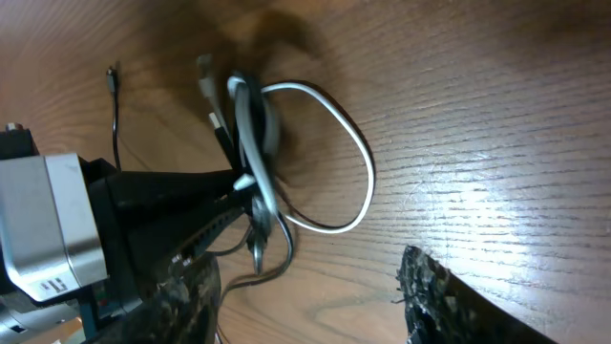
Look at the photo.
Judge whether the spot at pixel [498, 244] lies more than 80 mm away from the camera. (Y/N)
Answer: Y
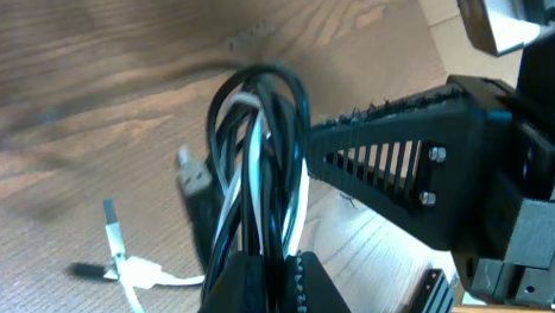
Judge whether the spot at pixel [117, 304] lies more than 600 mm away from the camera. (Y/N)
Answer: N
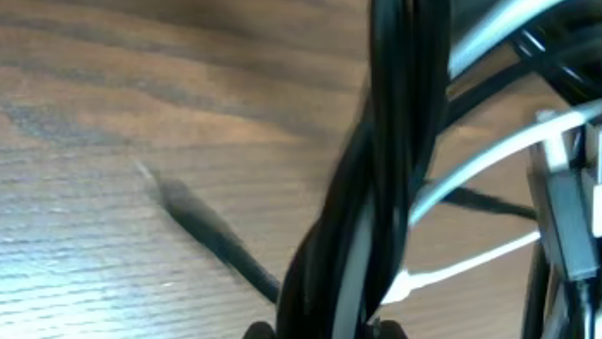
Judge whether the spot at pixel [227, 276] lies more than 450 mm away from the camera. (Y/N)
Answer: N
